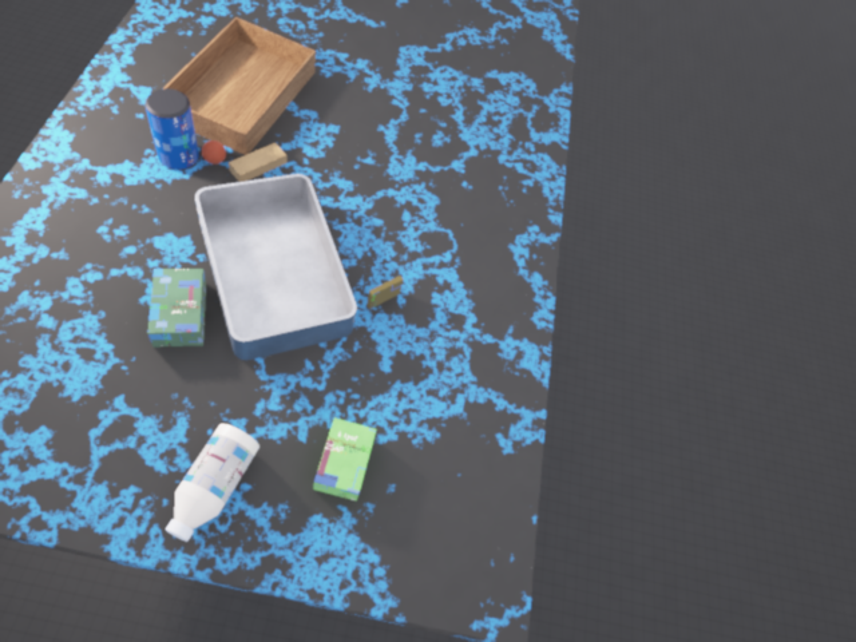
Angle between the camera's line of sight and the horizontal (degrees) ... 58°
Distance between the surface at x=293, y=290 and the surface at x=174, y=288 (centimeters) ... 18 centimeters
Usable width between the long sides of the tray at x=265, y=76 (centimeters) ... 16 centimeters
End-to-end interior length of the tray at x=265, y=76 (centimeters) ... 26 centimeters
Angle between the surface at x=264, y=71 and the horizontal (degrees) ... 0°
